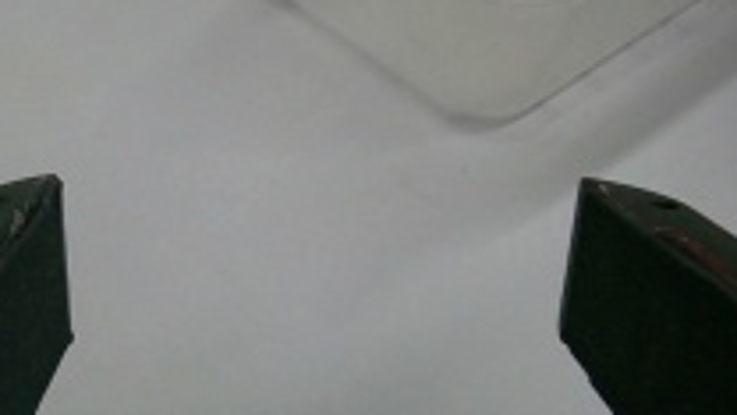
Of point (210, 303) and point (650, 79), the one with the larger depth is point (650, 79).
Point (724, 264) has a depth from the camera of 8.5 cm.
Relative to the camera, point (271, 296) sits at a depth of 20.8 cm.
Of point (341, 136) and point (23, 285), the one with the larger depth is point (341, 136).
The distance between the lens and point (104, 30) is 28.0 cm.
